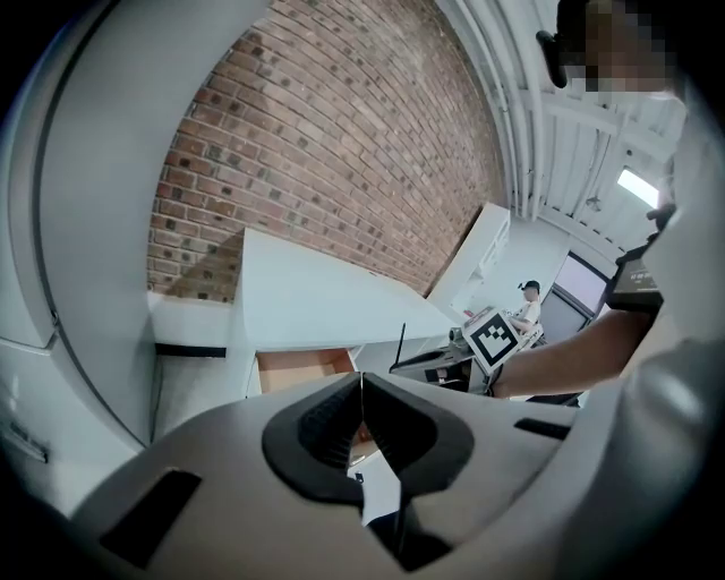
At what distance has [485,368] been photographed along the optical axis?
17.9 cm

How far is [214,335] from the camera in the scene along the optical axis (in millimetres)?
714

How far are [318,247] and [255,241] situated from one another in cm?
36.6

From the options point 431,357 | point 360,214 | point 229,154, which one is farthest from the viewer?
point 360,214

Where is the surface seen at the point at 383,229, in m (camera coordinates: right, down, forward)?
(0.139, -0.379, 1.051)

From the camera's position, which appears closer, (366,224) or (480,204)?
(366,224)

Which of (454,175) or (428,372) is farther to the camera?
(454,175)

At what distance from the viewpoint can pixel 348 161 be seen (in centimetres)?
69.1

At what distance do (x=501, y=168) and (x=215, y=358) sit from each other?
10.632 feet

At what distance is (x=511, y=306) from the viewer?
2.266 metres

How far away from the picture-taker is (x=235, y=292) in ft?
2.370

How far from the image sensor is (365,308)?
0.553 metres

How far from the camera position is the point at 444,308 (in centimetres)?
178.3

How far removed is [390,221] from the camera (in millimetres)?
1043

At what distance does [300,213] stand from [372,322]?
58.2cm

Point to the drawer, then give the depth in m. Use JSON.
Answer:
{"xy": [297, 370], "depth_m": 0.475}

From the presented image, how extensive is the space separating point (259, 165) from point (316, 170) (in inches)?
9.32

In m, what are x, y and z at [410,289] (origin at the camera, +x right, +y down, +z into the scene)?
(0.400, 0.005, 1.365)
